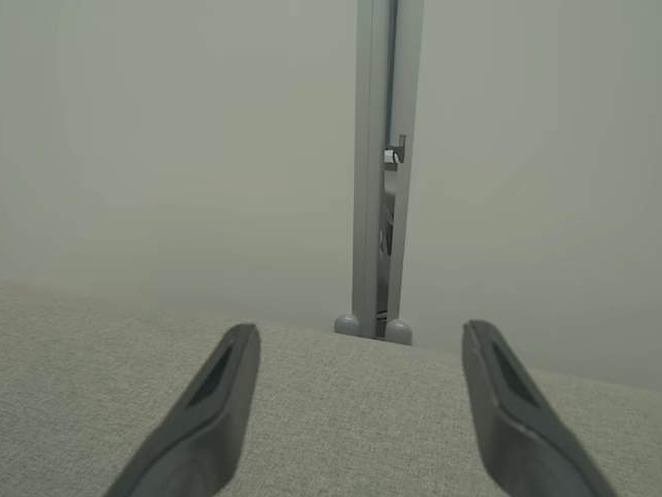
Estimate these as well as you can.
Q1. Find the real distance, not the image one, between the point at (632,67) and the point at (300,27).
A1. About 382 millimeters.

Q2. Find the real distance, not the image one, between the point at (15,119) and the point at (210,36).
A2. About 385 millimeters.

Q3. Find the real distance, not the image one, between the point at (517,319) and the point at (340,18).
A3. About 442 millimeters.

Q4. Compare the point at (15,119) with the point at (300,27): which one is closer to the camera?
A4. The point at (300,27), by the look of it.

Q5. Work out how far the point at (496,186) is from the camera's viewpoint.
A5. 621 millimeters or so.

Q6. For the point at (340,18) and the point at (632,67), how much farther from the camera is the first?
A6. Looks like 89 millimeters.

